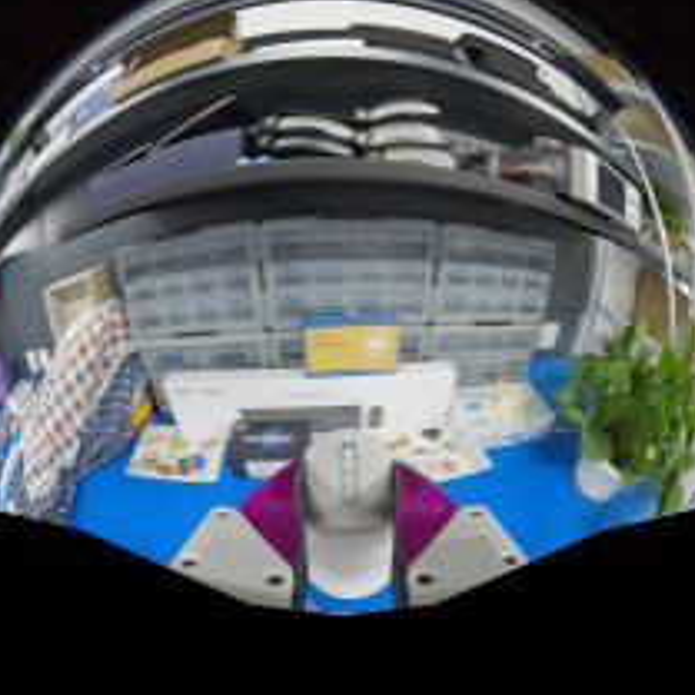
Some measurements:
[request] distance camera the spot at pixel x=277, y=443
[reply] 451 mm
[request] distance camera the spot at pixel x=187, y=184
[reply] 239 mm
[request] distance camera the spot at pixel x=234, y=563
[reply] 62 mm
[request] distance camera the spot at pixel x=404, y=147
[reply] 340 mm
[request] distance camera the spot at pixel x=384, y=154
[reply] 347 mm
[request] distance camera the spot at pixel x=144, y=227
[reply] 502 mm
